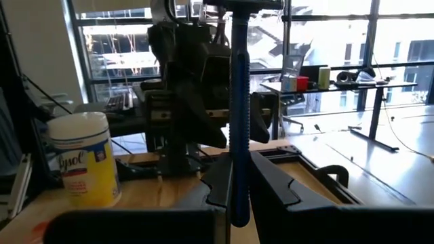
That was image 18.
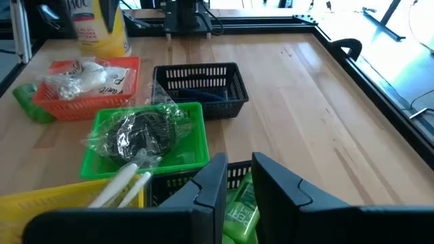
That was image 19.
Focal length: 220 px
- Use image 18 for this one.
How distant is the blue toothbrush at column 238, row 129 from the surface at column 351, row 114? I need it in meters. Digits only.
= 4.25
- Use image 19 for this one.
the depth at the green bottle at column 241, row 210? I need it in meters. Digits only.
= 0.24
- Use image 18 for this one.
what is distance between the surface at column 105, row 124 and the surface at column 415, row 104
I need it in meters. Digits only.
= 5.31
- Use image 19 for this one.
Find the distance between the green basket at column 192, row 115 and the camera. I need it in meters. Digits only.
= 0.35
